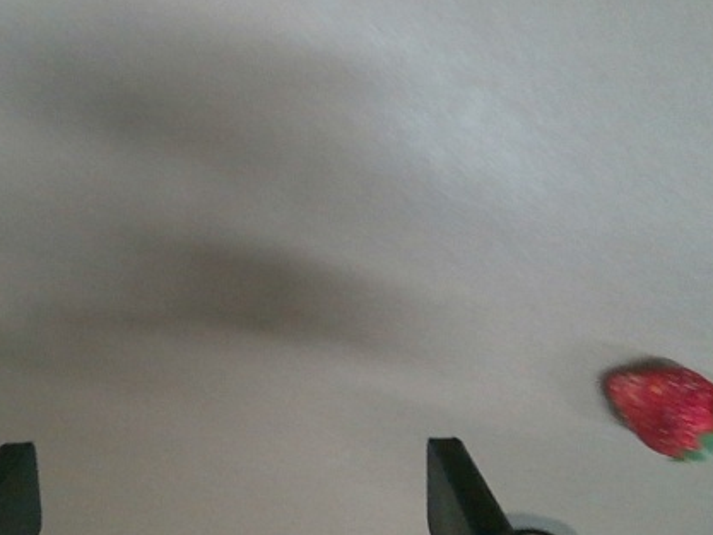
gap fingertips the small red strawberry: 0.163 m
